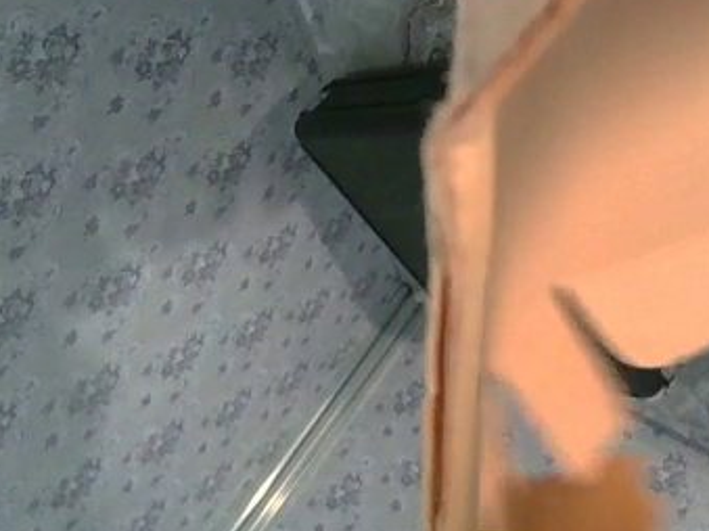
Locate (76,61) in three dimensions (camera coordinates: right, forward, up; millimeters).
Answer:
(-168, 523, 125)

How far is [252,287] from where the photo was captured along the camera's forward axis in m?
0.759

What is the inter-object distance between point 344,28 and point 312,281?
30.7 centimetres

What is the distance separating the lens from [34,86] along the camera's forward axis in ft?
1.671

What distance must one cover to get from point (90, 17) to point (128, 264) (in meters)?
0.187

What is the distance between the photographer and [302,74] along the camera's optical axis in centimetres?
68.8

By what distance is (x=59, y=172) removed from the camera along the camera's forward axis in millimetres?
549

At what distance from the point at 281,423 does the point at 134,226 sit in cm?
35.5

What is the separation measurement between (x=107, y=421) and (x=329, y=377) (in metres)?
0.309

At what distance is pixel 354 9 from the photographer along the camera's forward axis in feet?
1.851

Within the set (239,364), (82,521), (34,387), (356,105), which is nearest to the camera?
(356,105)

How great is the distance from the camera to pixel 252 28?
623mm

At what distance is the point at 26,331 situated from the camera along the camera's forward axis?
1.911 ft

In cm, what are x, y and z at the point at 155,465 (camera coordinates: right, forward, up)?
(-17.6, 75.6, -17.9)

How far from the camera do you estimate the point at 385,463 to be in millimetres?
910

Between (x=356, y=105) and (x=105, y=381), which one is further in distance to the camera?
(x=105, y=381)

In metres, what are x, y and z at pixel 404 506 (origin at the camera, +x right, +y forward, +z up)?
(0.055, 0.878, -0.260)

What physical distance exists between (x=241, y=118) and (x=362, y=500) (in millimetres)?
452

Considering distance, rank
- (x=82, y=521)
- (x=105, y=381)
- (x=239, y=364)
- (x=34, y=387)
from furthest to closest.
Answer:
1. (x=239, y=364)
2. (x=82, y=521)
3. (x=105, y=381)
4. (x=34, y=387)

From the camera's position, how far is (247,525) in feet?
2.933

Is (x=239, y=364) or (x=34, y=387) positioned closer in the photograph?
(x=34, y=387)

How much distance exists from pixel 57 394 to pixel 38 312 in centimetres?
7.7

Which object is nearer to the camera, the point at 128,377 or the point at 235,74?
the point at 235,74
